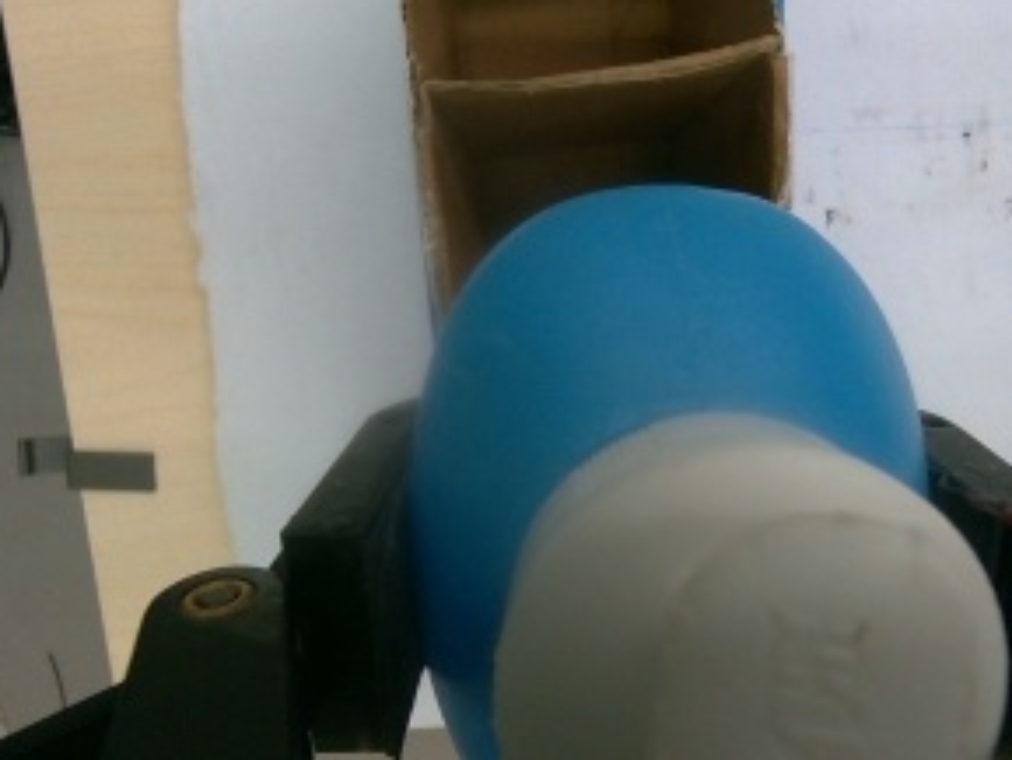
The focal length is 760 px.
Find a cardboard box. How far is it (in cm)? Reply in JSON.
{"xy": [597, 85], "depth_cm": 19.9}
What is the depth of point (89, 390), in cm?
38.2
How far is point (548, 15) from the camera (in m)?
0.342
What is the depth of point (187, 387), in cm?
38.2
